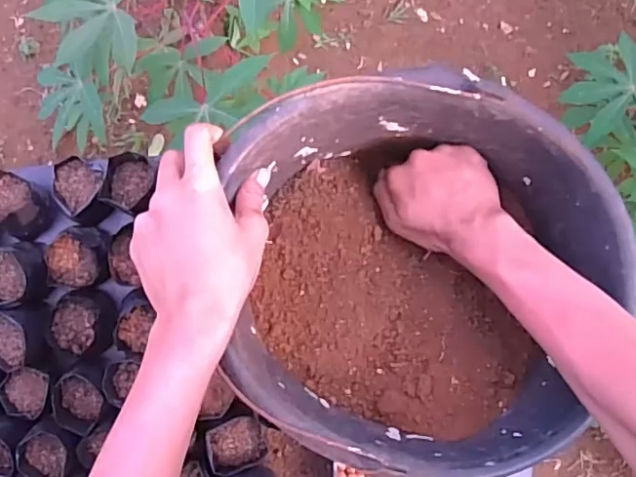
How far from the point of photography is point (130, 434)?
31.7cm

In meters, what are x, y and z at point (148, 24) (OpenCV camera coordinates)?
(-0.385, -0.516, 1.312)

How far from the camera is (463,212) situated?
479 mm

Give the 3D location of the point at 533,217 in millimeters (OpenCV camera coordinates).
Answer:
(195, -24, 523)

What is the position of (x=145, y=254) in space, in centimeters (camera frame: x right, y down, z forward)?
(-11.2, 0.9, 38.1)

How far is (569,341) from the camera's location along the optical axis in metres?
0.377

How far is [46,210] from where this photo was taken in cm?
59.4

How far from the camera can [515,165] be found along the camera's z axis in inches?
19.19

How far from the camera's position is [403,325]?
503 mm

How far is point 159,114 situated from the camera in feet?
2.882

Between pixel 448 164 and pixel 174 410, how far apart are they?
29.6cm

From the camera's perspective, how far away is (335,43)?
55.72 inches

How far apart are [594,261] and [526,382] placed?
12.2 cm

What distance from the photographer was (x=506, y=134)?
1.461ft
